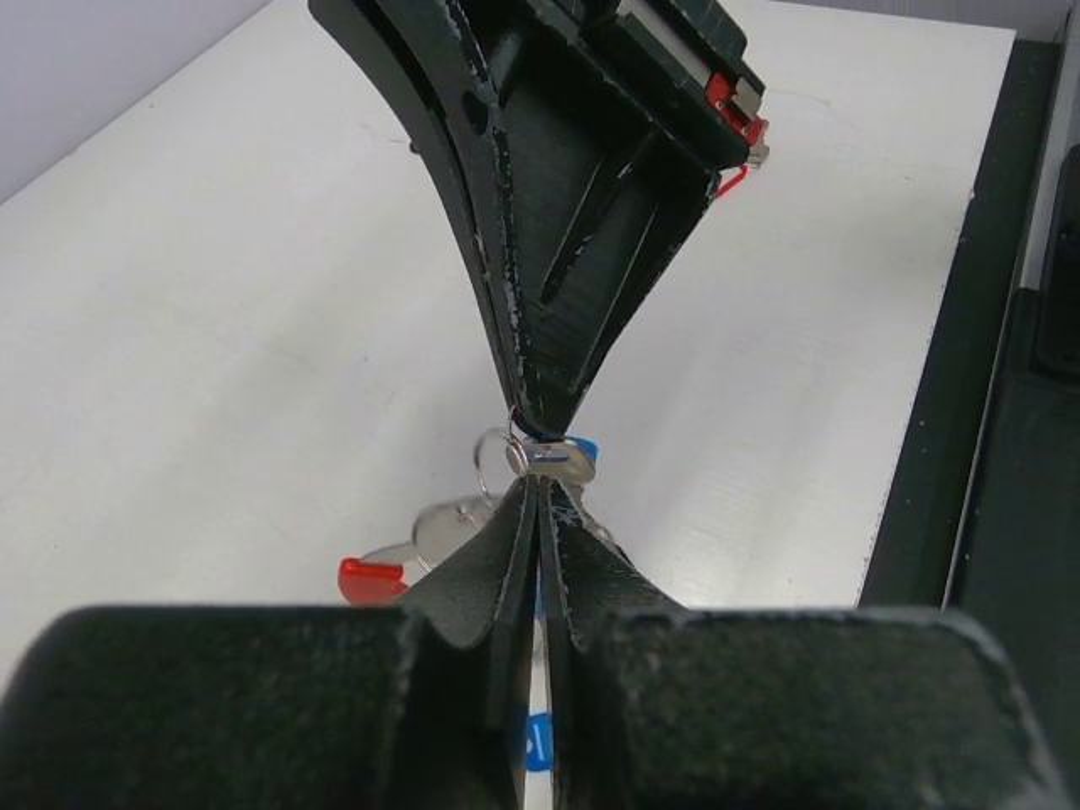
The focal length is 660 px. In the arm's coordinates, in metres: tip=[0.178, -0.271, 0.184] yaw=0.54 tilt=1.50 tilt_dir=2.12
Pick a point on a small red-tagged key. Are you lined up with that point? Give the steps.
Small red-tagged key: pixel (368, 583)
Where the gripper would land if it went straight down: (590, 679)
Error right in the image ≈ -0.062 m
Error up in the image ≈ 0.004 m
Image right, in the arm's axes = (cos(yaw), sin(yaw)) = (cos(0.54), sin(0.54)) = (0.858, 0.514)
Image up, in the arm's axes = (-sin(yaw), cos(yaw)) = (-0.514, 0.858)
Move = error right × image right + error up × image up = -0.062 × (0.858, 0.514) + 0.004 × (-0.514, 0.858) = (-0.055, -0.028) m
Target = tip + move = (0.178, -0.271) + (-0.055, -0.028) = (0.123, -0.299) m
Length of the move = √((-0.055)² + (-0.028)²) = 0.062 m
Lined up (within 0.02 m)? 0.062 ≥ 0.02, so no
